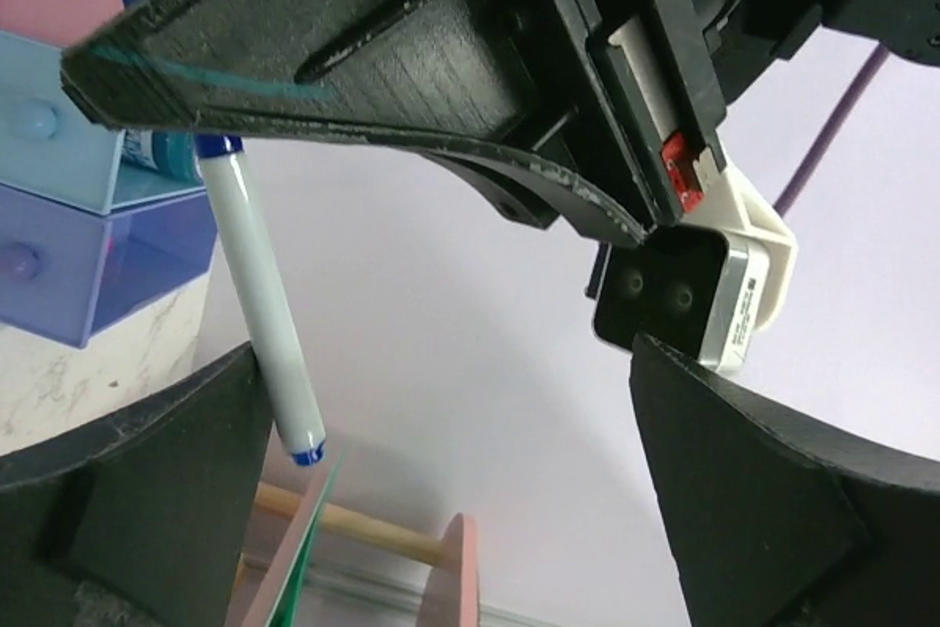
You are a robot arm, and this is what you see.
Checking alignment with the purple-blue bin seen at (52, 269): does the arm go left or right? left
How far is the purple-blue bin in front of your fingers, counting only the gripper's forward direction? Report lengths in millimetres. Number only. 124
